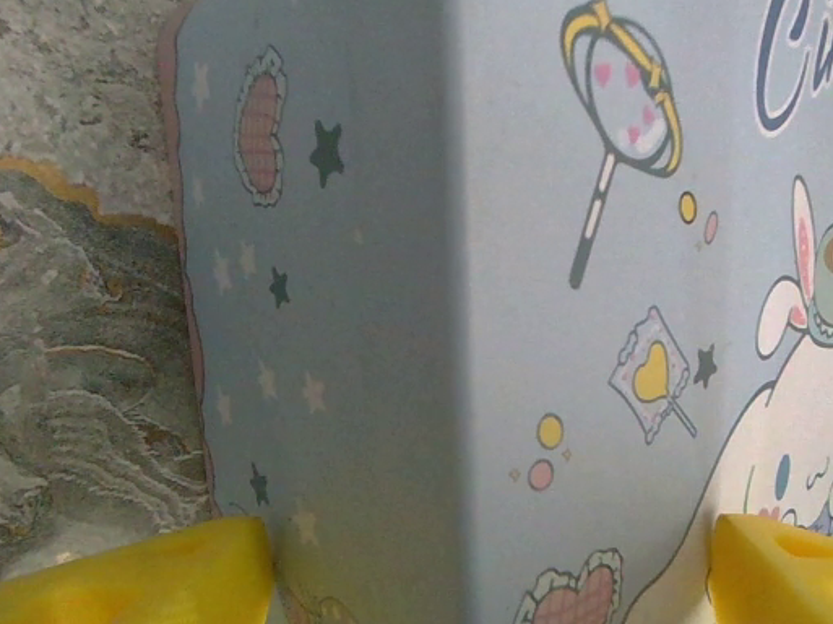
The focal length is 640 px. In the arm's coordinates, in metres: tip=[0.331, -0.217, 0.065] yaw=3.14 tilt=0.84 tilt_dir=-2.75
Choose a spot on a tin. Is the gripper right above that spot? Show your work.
Tin: pixel (486, 247)
Spot straight below the gripper: (479, 548)
Gap right in the picture ≈ -0.022 m
Gap up in the picture ≈ 0.045 m
Picture right, in the arm's axes = (cos(yaw), sin(yaw)) = (cos(3.14), sin(3.14)) = (-1.000, 0.002)
Picture up, in the arm's axes = (-sin(yaw), cos(yaw)) = (-0.002, -1.000)
Move = gap right * picture right + gap up * picture up = -0.022 * (-1.000, 0.002) + 0.045 * (-0.002, -1.000) = (0.022, -0.045) m
Goal = tip + move = (0.331, -0.217) + (0.022, -0.045) = (0.353, -0.262) m
Distance to move = sqrt(0.022^2 + (-0.045)^2) = 0.050 m
Lined up (within 0.02 m)? 0.050 >= 0.02, so no
